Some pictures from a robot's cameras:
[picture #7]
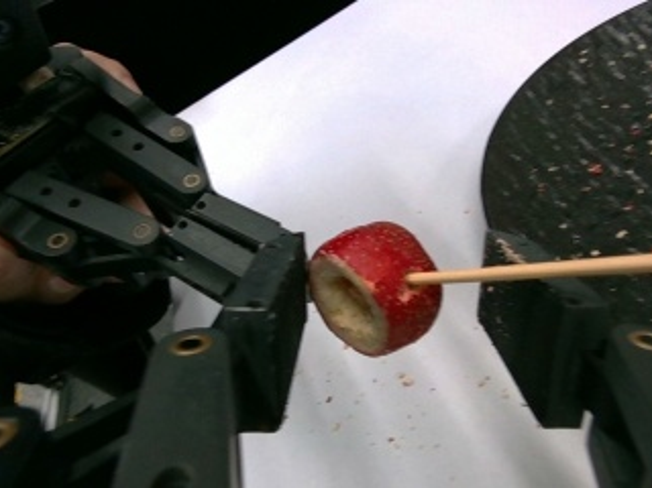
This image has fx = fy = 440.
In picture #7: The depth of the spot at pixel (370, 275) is 84 mm.
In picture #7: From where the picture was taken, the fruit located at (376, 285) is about 84 mm away.
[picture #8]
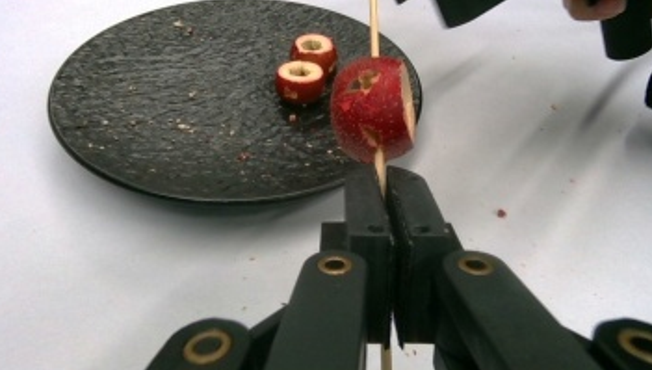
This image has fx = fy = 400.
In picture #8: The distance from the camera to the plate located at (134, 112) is 222 mm.
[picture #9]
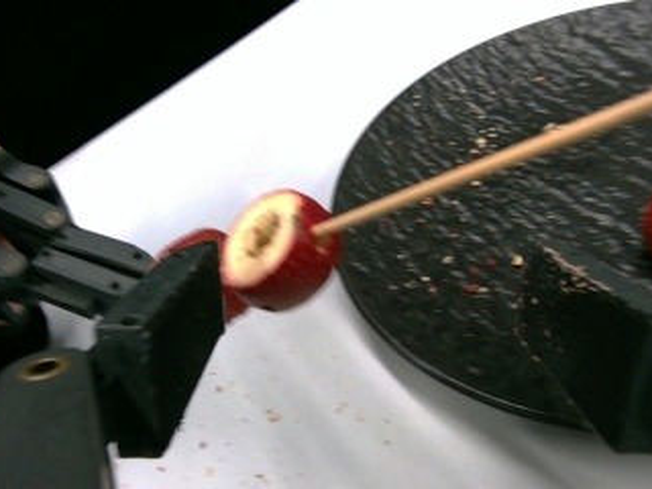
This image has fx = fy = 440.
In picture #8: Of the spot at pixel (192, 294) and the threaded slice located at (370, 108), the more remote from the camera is the spot at pixel (192, 294).
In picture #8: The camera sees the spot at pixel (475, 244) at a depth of 193 mm.
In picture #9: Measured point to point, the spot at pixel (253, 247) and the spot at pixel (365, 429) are 85 mm apart.
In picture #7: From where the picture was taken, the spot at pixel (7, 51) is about 139 mm away.
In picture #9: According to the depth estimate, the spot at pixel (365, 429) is 154 mm from the camera.
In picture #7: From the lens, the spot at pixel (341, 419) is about 165 mm away.
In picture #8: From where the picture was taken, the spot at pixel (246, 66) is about 270 mm away.
